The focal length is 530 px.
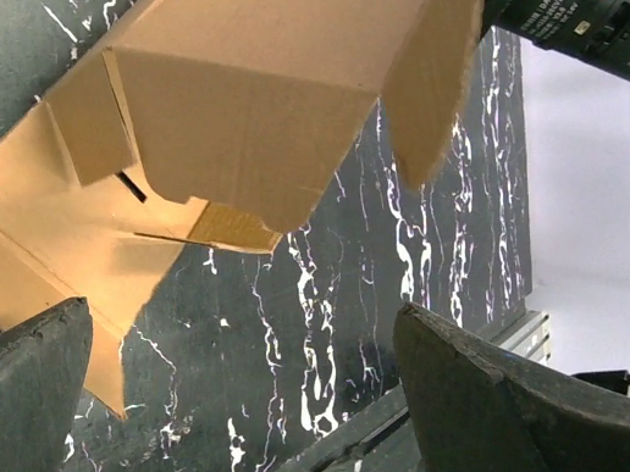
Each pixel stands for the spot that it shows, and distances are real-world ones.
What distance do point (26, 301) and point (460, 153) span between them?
469 mm

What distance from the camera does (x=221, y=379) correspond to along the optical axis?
0.899ft

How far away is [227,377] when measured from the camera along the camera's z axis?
27.7 cm

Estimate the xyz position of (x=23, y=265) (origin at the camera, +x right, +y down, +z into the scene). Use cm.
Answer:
(-10.9, 1.1, 18.5)

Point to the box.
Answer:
(230,87)

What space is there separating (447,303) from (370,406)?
0.527 feet

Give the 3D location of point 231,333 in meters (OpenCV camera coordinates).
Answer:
(-0.045, 0.053, 0.281)

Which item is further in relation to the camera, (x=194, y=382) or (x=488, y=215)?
(x=488, y=215)

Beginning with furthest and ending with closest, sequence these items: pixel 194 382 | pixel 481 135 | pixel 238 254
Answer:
pixel 481 135 > pixel 238 254 > pixel 194 382

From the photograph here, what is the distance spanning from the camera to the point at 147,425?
0.768 ft

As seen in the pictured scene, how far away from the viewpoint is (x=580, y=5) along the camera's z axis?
272 millimetres

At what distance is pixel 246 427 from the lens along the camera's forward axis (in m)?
0.289

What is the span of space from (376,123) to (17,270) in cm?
29.6

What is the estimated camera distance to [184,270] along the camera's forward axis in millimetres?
255

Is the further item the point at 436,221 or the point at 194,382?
the point at 436,221

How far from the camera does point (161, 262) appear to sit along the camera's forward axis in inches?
9.50

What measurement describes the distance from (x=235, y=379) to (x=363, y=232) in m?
0.159

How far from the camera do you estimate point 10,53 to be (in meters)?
0.186
